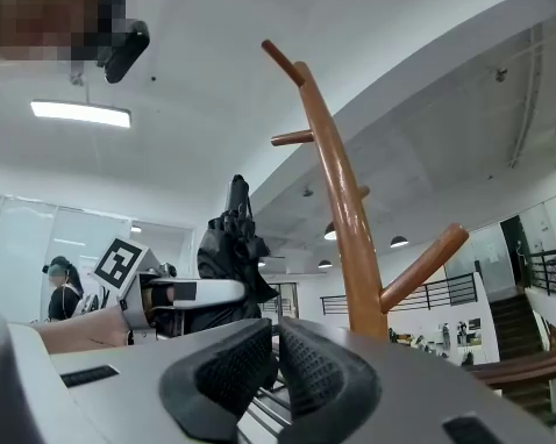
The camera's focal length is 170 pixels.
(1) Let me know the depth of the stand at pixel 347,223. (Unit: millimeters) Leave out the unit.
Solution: 163
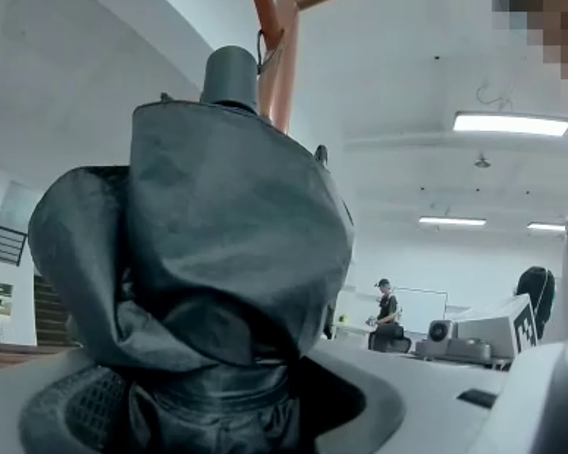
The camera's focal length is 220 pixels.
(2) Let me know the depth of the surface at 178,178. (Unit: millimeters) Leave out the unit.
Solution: 62
